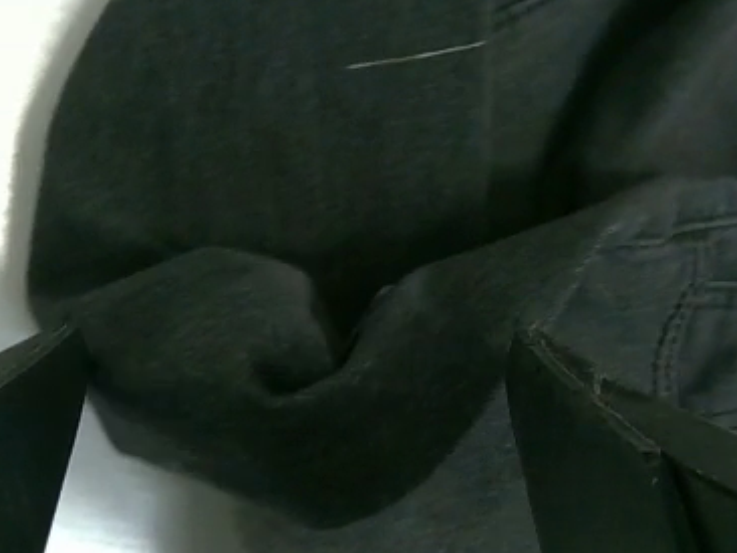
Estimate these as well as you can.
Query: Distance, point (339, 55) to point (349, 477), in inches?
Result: about 3.6 in
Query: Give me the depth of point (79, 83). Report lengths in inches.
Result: about 6.5 in
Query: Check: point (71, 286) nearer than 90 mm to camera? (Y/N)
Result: N
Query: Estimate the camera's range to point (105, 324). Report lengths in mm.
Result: about 150 mm
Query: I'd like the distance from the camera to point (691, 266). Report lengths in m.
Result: about 0.219 m
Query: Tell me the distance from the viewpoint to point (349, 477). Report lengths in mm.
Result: about 155 mm
